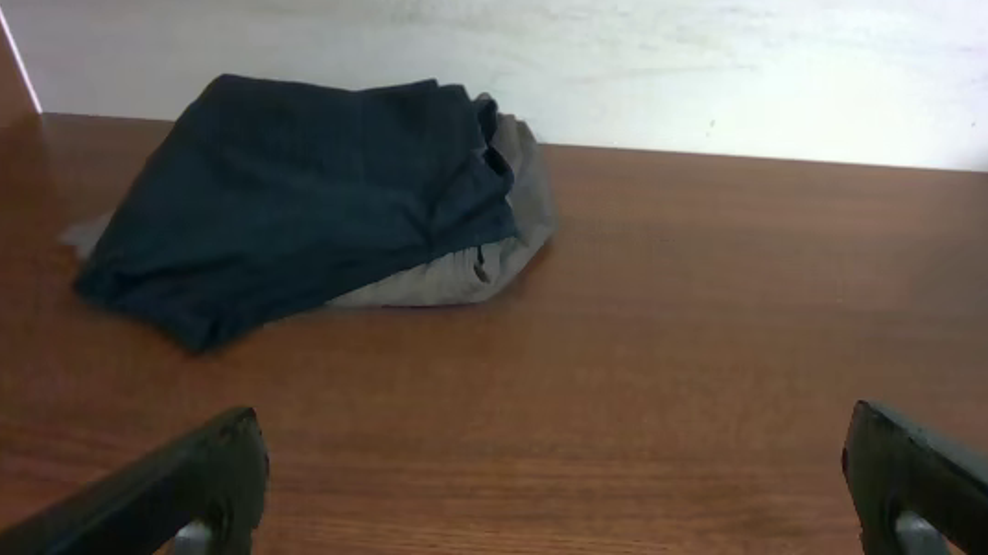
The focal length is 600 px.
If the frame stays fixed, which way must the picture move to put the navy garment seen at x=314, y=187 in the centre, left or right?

right

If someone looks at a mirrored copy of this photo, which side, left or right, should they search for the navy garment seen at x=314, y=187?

right

